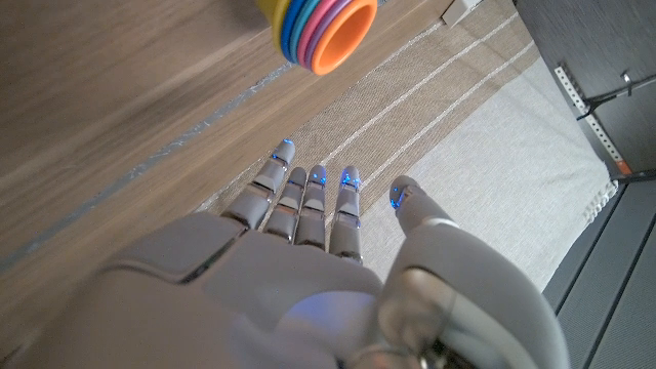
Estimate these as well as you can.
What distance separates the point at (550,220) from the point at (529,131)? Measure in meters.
Looks like 0.272 m.
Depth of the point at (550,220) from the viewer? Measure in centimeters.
Approximately 72.8 cm.
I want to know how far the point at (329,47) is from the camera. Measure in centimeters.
Close to 16.9 cm.
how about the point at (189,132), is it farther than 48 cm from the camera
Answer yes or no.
No.
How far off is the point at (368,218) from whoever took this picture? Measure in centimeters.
It's roughly 58.3 cm from the lens.
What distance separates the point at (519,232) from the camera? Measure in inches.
27.2 in or so.
